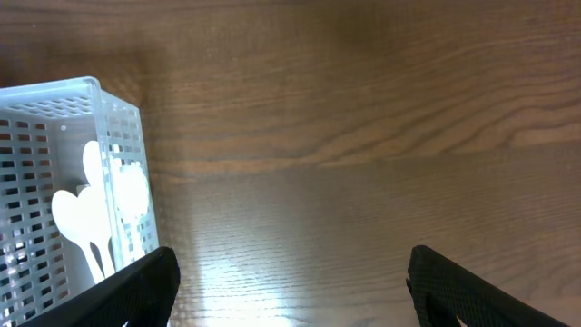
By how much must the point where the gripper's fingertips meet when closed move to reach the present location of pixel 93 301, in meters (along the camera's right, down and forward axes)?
(-0.041, -0.006, -0.033)

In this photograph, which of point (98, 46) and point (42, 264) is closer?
point (42, 264)

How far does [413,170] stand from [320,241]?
13.4cm

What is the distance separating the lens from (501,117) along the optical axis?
335mm

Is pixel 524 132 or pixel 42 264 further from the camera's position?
pixel 524 132

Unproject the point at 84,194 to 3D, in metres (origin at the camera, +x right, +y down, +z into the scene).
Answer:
(-0.227, 0.036, 0.326)

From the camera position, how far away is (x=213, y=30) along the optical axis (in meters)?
0.336

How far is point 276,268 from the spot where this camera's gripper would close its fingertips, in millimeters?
262

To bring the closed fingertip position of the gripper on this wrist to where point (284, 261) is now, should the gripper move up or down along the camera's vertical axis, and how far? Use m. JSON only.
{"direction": "down", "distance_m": 0.080}

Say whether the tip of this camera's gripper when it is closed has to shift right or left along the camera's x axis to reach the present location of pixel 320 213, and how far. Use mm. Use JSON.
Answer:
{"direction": "right", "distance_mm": 38}

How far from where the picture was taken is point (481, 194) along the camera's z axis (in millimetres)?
337

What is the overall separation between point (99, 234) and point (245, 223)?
16.4cm

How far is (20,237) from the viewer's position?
28.5cm

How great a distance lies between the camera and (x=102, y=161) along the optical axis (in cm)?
24.9

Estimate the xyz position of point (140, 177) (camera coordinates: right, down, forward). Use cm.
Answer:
(-16.0, 1.7, 31.8)

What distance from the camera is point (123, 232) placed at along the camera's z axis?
0.265 metres

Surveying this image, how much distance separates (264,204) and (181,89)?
16.4 cm

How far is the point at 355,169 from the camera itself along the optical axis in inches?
13.31

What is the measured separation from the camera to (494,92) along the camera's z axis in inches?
13.19

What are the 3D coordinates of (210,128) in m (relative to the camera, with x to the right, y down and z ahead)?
(-0.089, -0.039, 0.339)

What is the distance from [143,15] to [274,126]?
19.8cm

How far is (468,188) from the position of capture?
337 millimetres

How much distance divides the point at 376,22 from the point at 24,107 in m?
0.373

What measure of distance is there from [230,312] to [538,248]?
366 millimetres
